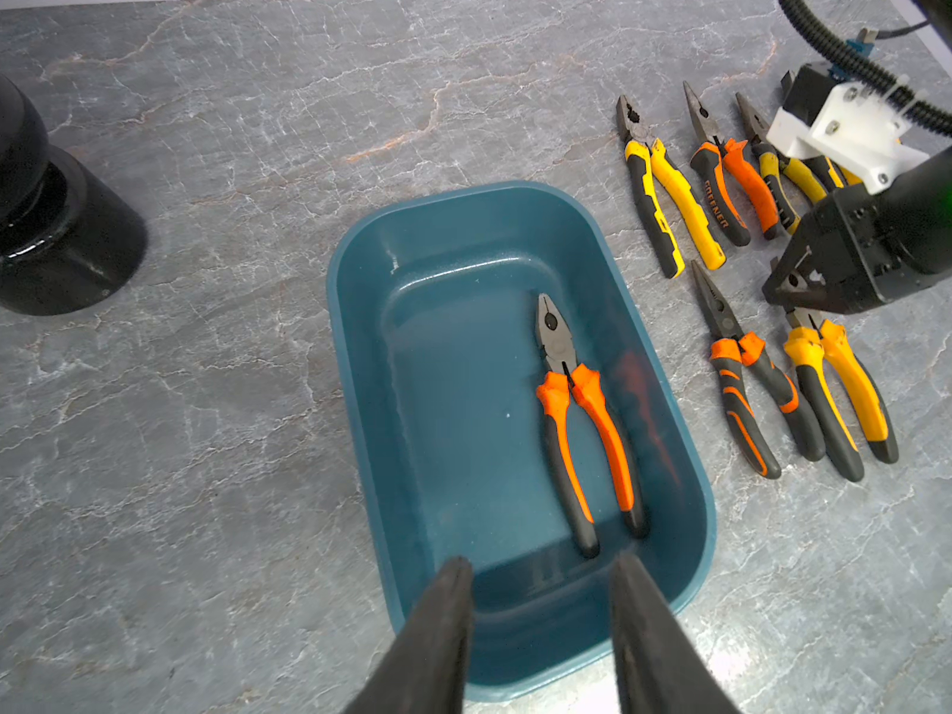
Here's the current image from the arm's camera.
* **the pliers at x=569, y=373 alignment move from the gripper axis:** Right by 25 millimeters; down by 48 millimeters
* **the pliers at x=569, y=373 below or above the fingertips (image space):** Above
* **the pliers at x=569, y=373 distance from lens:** 274 millimeters
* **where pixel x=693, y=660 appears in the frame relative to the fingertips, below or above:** Below
